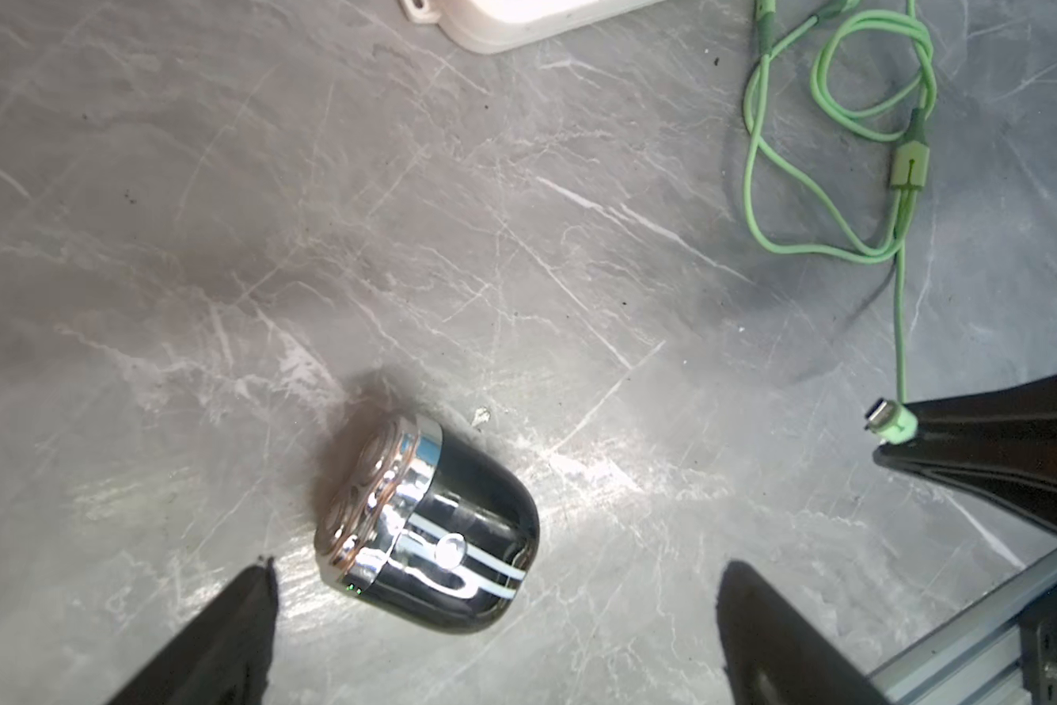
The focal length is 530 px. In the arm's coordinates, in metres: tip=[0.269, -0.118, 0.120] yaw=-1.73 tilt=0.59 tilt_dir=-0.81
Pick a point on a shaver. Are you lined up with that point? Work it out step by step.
Shaver: pixel (429, 526)
Going straight down, the gripper lands at: (410, 465)
Gap right in the picture ≈ 0.006 m
Gap up in the picture ≈ -0.018 m
Picture right, in the arm's axes = (cos(yaw), sin(yaw)) = (cos(-1.73), sin(-1.73)) = (-0.159, -0.987)
Picture up, in the arm's axes = (-sin(yaw), cos(yaw)) = (0.987, -0.159)
Move = gap right × picture right + gap up × picture up = 0.006 × (-0.159, -0.987) + (-0.018) × (0.987, -0.159) = (-0.019, -0.003) m
Goal = tip + move = (0.269, -0.118) + (-0.019, -0.003) = (0.250, -0.121) m
Distance to move = √((-0.019)² + (-0.003)²) = 0.019 m
Lined up (within 0.02 m)? 0.019 < 0.02, so yes
